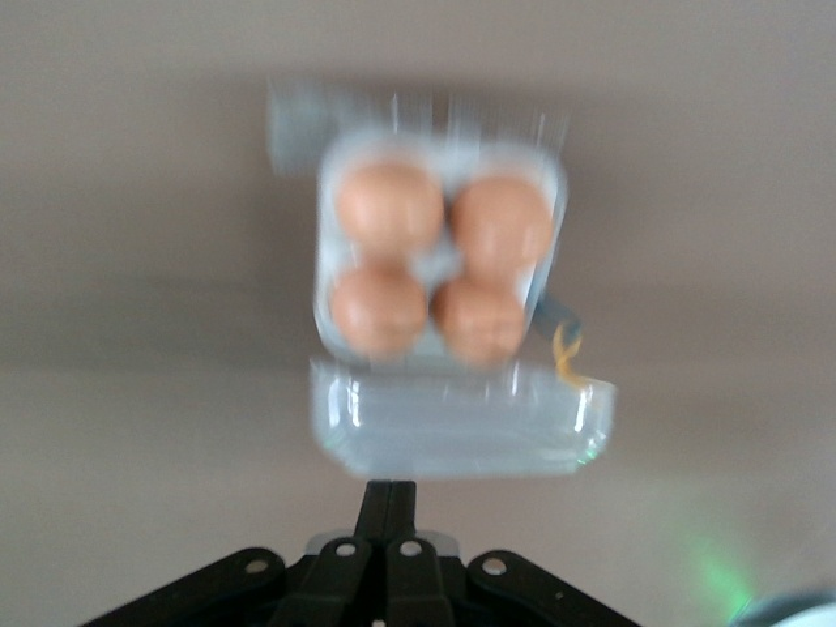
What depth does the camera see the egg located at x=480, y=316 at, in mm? About 234 mm from the camera.
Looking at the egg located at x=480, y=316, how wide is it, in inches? Close to 1.5 in.
